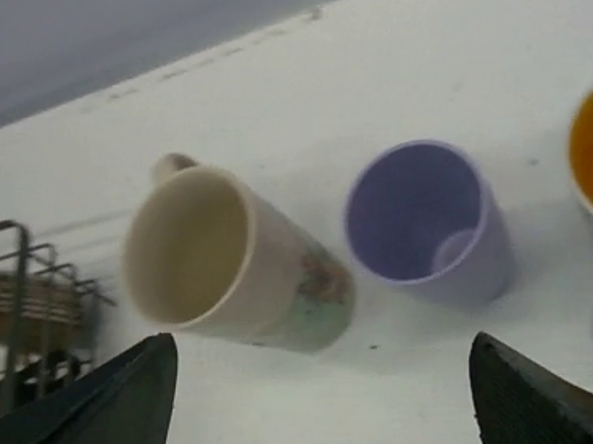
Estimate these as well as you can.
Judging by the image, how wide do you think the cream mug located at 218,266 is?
I'd put it at 7.5 centimetres.
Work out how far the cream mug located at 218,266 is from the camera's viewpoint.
It's roughly 41.1 centimetres from the lens.
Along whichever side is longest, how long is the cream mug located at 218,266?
Approximately 14.9 centimetres.
